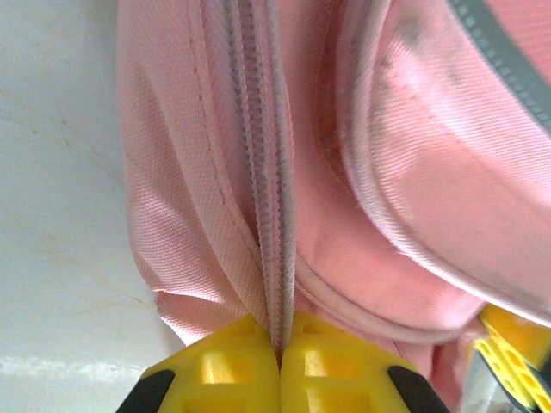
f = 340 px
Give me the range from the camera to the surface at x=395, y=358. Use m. 0.067m
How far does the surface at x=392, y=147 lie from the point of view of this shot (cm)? 10.5cm
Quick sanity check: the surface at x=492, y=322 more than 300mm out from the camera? no
